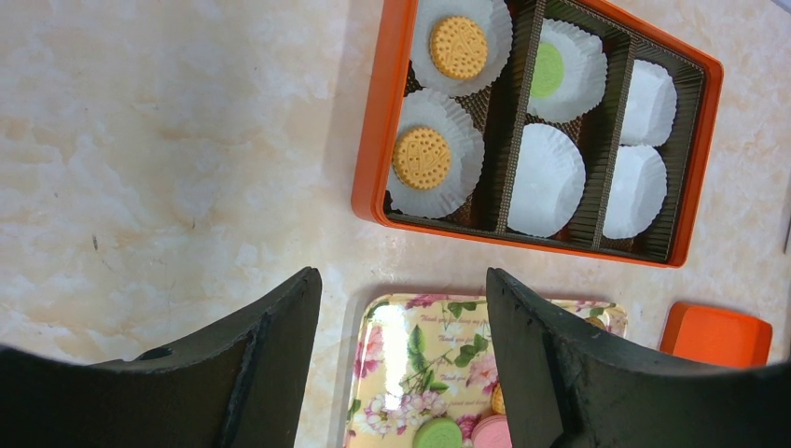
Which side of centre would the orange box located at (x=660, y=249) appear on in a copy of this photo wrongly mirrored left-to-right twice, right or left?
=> right
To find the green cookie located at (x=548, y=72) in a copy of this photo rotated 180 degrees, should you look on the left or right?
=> left
